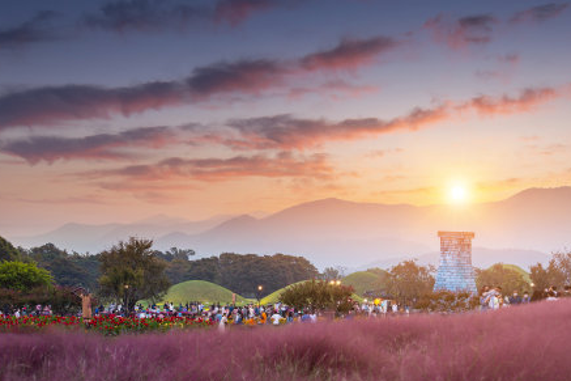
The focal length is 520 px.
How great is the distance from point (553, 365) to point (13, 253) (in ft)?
259

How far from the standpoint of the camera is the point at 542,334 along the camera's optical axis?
17.7 feet

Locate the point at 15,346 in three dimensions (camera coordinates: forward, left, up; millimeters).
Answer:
(6701, 3340, -1940)

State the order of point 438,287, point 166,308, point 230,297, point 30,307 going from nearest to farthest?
point 166,308
point 30,307
point 438,287
point 230,297

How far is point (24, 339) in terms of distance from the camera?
281 inches

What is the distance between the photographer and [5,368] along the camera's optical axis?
4879mm

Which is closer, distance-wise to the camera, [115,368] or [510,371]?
[510,371]

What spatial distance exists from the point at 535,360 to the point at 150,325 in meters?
16.7

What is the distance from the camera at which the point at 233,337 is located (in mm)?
6679

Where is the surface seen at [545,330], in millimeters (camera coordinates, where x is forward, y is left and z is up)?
(6111, -3188, -1716)

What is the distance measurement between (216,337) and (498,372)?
155 inches

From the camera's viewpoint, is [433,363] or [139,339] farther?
[139,339]

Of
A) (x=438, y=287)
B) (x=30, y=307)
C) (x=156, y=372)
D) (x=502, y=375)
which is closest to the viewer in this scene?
(x=502, y=375)

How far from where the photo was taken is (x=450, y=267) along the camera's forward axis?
55958 mm

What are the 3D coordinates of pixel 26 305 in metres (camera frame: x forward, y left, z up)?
(38.80, 18.46, -8.31)

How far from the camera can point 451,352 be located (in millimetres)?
4529

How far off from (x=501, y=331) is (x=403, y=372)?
312 cm

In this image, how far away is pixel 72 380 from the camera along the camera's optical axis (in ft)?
13.3

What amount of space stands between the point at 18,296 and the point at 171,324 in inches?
1042

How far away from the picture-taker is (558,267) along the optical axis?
54.5 meters

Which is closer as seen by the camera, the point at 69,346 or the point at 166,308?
the point at 69,346

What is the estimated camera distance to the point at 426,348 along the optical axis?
5286 millimetres

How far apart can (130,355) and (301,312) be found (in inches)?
679
